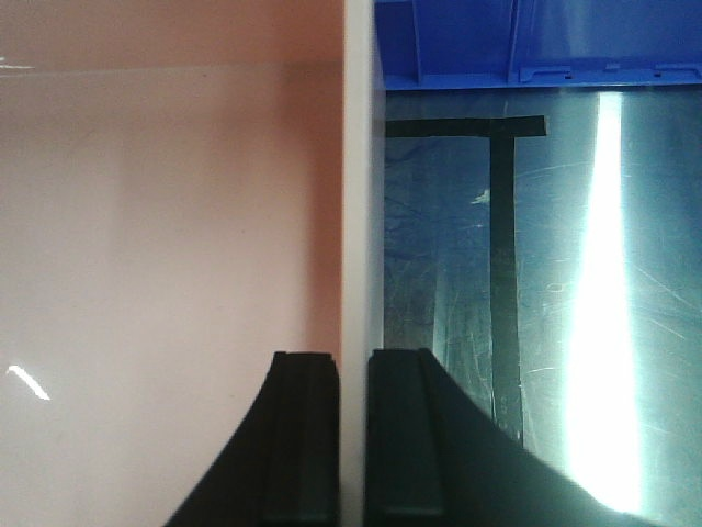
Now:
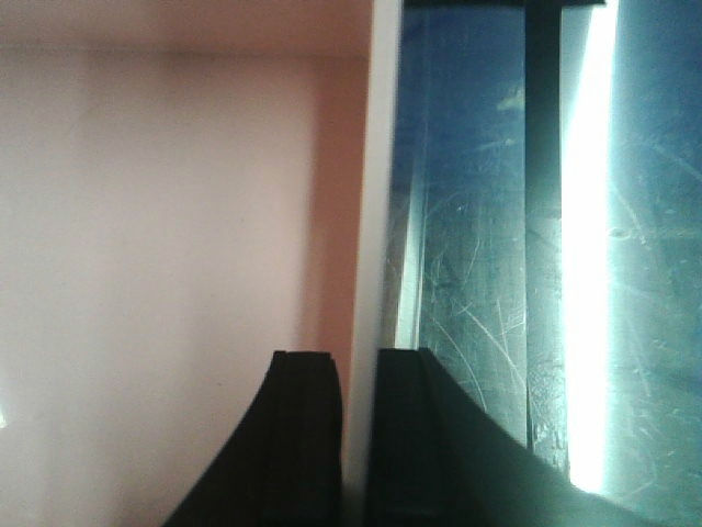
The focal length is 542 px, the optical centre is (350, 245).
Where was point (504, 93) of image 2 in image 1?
[475, 192]
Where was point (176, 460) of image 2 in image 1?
hidden
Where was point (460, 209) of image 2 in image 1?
[445, 270]
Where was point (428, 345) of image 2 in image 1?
hidden
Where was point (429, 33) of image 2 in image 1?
[423, 153]
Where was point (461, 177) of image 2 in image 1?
[445, 248]
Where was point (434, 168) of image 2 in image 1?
[426, 242]
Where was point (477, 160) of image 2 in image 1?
[457, 237]
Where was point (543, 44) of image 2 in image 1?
[502, 160]
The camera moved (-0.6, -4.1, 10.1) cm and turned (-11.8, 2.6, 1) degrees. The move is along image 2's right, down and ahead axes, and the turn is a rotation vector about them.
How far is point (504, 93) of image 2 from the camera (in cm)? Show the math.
Same point in image 1: (475, 192)
Lens distortion: small
With the camera's turn undone = (475, 192) rotated by (11.8, -2.6, -1) degrees = (452, 74)
Disparity in x = 452 − 504 = -52 px
Pixels from centre = 452 − 350 = 102 px
Depth = (focal length × move right − pixels from centre × move ahead) ÷ disparity = (542 × (-0.6) − 102 × 10.1) ÷ (-52) = (-325.2 − 1030.2) ÷ (-52) = -1355.4 ÷ (-52) = 26.1 cm
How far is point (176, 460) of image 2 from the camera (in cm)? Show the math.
Same point in image 1: hidden, so can't triangulate
Estimated depth ≈ 19.1 cm
